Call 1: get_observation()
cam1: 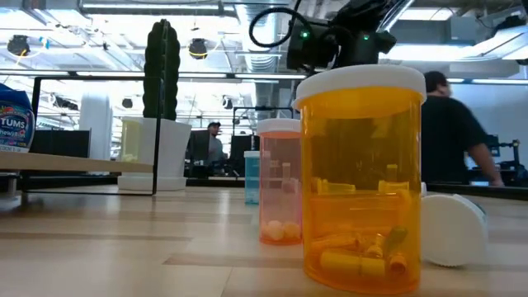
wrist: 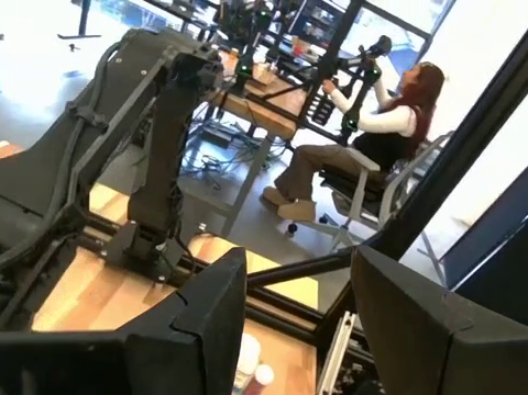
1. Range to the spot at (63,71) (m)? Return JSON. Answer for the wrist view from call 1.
{"value_m": 3.25}
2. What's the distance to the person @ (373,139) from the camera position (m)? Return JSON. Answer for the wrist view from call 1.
{"value_m": 2.02}
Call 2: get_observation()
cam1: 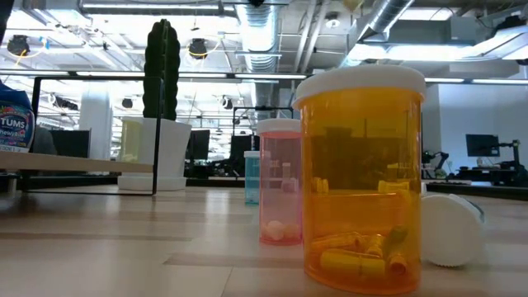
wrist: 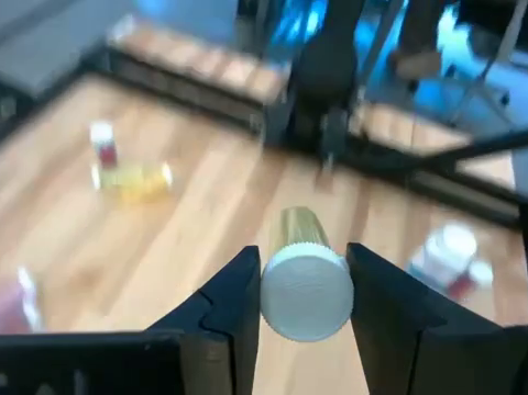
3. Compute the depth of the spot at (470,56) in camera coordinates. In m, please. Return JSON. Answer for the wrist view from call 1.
{"value_m": 4.02}
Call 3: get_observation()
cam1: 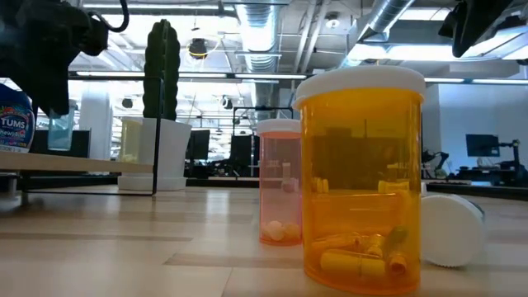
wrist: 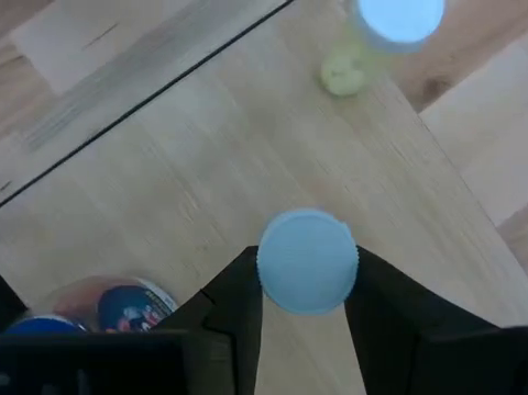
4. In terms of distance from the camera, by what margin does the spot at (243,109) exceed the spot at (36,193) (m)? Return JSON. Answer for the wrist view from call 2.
{"value_m": 0.14}
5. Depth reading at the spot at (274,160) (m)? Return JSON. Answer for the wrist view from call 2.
{"value_m": 0.54}
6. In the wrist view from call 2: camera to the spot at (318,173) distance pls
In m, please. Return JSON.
{"value_m": 0.53}
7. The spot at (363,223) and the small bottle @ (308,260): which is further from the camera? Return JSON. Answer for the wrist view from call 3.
{"value": "spot at (363,223)"}
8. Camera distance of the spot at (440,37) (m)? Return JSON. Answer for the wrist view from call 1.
{"value_m": 4.04}
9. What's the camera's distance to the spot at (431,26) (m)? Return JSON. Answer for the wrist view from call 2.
{"value_m": 2.11}
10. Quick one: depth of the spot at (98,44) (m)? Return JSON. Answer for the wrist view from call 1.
{"value_m": 4.18}
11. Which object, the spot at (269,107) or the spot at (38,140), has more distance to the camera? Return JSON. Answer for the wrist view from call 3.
{"value": "spot at (38,140)"}
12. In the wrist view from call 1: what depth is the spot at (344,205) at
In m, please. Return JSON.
{"value_m": 2.15}
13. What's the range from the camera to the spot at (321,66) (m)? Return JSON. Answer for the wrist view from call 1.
{"value_m": 1.90}
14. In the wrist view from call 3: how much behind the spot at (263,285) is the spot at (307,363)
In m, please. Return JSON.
{"value_m": 0.08}
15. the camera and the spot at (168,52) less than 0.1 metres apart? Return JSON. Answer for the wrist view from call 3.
{"value": false}
